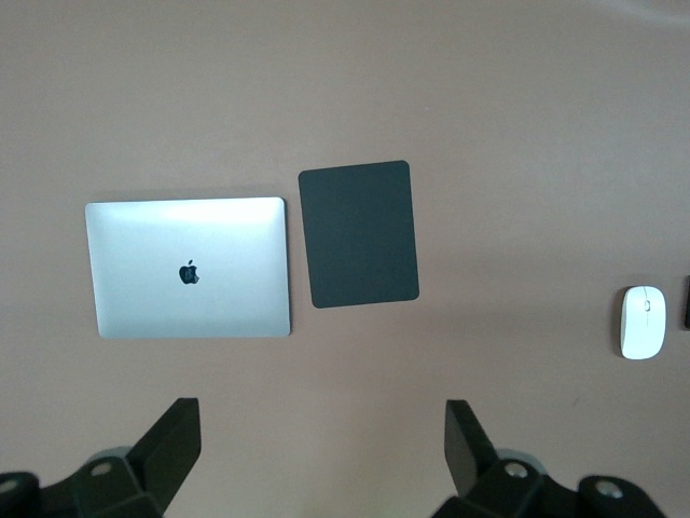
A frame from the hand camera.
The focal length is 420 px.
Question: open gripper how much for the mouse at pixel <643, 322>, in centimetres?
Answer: roughly 6.3cm

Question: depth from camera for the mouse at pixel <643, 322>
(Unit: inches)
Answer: That's 24.0in.

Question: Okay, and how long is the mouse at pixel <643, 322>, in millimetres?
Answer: It's about 112mm long.

